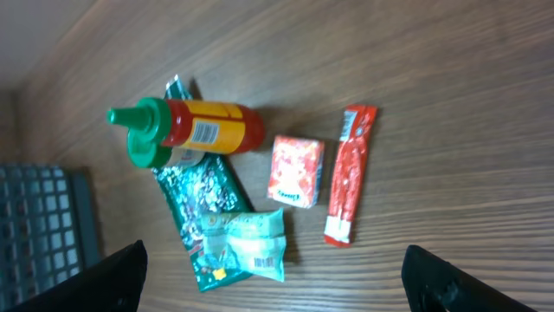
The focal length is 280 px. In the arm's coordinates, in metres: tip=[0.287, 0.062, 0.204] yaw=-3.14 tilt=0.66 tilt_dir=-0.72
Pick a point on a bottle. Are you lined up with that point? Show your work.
Bottle: at (216, 126)
Going straight down, the gripper lands at: (385, 188)
Offset right in the image ≈ -0.147 m
Offset up in the image ≈ 0.061 m
Image right, in the arm's axes = (cos(yaw), sin(yaw)) = (cos(-3.14), sin(-3.14)) = (-1.000, -0.002)
Image up, in the arm's axes = (-sin(yaw), cos(yaw)) = (0.002, -1.000)
Move = offset right · image right + offset up · image up = -0.147 · (-1.000, -0.002) + 0.061 · (0.002, -1.000) = (0.147, -0.061) m
Target = tip + move = (0.287, 0.062) + (0.147, -0.061) = (0.434, 0.001) m
Length of the move = √(0.147² + (-0.061)²) = 0.159 m
Lined up (within 0.02 m)? 0.159 ≥ 0.02, so no
